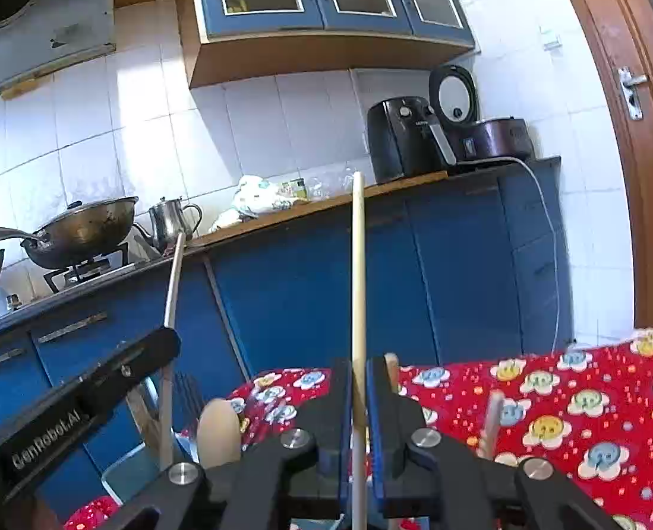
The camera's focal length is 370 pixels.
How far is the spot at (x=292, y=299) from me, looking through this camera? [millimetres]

718 mm

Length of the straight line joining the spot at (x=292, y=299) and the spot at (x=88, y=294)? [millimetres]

394 mm

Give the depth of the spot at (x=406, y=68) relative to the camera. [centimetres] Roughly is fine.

143 cm

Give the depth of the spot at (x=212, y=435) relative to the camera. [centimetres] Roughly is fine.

16 cm

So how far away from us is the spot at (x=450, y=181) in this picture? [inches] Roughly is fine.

35 in

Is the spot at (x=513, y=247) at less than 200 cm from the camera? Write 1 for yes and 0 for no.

1

